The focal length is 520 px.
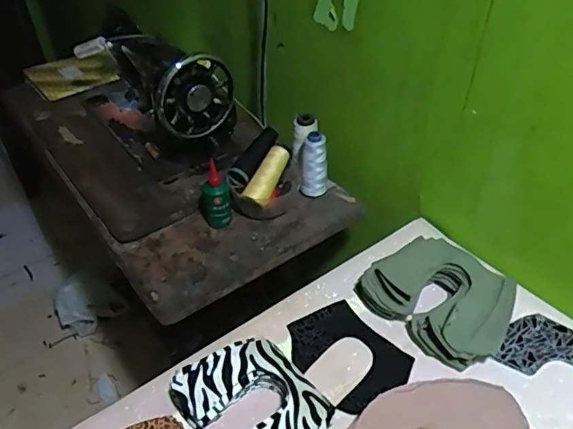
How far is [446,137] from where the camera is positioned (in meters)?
0.72

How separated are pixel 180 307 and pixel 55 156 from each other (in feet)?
1.73

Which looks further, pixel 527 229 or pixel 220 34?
pixel 220 34

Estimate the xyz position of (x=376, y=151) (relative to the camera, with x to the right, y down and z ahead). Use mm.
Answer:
(148, -105, 867)

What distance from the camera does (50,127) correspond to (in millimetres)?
1076

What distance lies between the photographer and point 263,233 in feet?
2.72

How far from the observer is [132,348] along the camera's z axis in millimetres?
1473

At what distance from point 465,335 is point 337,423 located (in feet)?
0.60

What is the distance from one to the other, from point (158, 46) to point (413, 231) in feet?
1.60

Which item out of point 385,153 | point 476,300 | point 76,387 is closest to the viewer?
point 476,300

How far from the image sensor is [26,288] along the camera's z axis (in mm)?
1724

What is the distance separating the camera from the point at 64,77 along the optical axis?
3.950ft

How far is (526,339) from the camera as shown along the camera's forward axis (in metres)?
0.65

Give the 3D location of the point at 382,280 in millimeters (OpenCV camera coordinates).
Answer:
(123, 86, 674)

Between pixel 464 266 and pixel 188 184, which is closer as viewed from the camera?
pixel 464 266

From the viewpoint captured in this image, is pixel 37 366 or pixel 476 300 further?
pixel 37 366

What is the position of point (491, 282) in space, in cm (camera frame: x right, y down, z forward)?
(25.8, 8.7, 66.9)

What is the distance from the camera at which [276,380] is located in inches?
23.26

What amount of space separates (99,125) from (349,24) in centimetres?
56.4

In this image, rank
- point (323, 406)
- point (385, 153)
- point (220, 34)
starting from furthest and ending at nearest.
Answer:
point (220, 34)
point (385, 153)
point (323, 406)

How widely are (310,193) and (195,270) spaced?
0.24 metres

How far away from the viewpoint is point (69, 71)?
121.5cm

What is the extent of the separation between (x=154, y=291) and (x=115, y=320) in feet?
2.83
